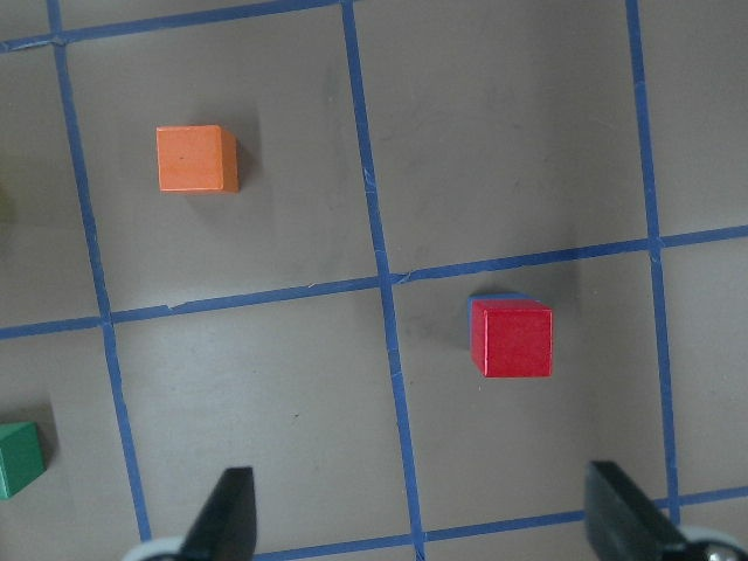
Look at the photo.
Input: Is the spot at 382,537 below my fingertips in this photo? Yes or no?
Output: Yes
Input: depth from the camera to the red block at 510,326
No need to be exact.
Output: About 0.38 m
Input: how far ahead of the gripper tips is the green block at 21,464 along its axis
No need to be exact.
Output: About 0.29 m
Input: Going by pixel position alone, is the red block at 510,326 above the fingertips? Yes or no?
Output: Yes
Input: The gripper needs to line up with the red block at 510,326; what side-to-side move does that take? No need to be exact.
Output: Right 0.08 m
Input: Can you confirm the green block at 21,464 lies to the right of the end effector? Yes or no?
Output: No
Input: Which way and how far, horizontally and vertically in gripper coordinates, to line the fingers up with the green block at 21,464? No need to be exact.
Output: Left 0.31 m and down 0.13 m
